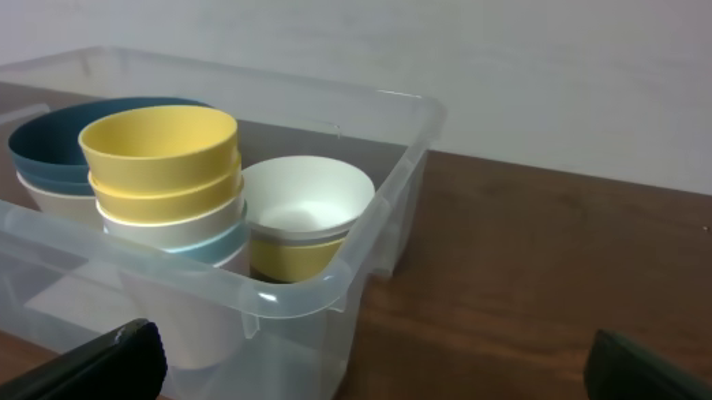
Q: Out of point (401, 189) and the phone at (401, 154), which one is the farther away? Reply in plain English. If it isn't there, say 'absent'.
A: absent
Q: Let me check the distance from point (473, 243) to the white bowl at (304, 209). In inches, please. A rough figure will do. Reply in plain English. If it isn't there, say 'absent'.
A: Straight line: 7 inches.
Q: Depth to point (398, 363), please. In inches, please. A rough figure will do. Reply in plain English.
A: It's roughly 12 inches from the lens.
Q: So how far away from us is point (401, 127) in this picture in inches? A rough figure will do. Reply in plain English.
A: Looks like 16 inches.
